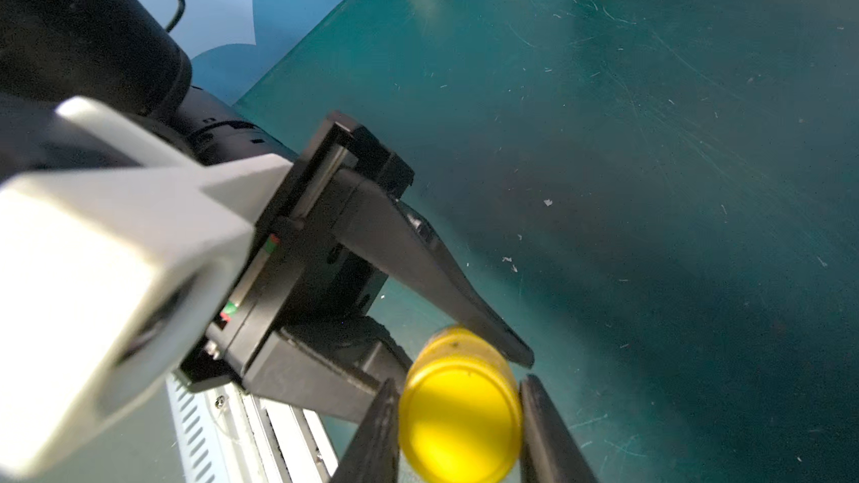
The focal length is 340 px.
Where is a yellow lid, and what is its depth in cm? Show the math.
Location: (461, 422)
Endpoints: (399, 410), (521, 410)
Apparent size = 521 - 399 = 122 px
Real size ≈ 3.0 cm
Depth = focal length × real size / apparent size = 340 × 3.0 / 122 = 8.4 cm
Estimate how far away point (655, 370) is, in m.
0.233
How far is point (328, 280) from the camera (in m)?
0.132
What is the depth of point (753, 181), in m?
0.262
